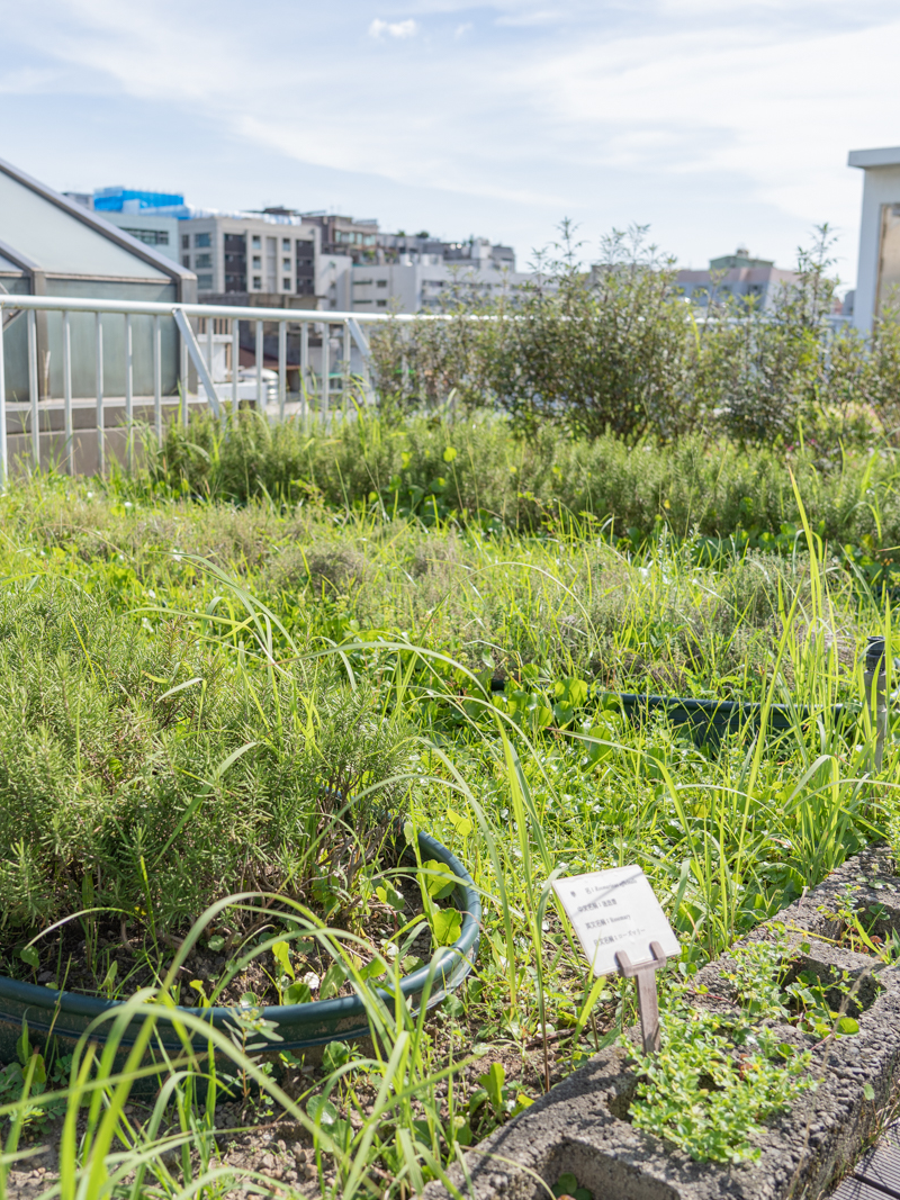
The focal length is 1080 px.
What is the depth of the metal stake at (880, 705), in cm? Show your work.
Opposite edges: (876, 635), (876, 773)
Actual size ≈ 25.1 cm
Size in pixels = 773 − 635 = 138 px
Distance = focal length × actual size / size in pixels = 1080 × 25.1 / 138 = 196.4 cm
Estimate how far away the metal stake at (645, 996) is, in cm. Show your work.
Opposite edges: (622, 950), (650, 1053)
Actual size ≈ 12.8 cm
Size in pixels = √((650 − 622)² + (1053 − 950)²) = 107 px
Distance = focal length × actual size / size in pixels = 1080 × 12.8 / 107 = 129.2 cm
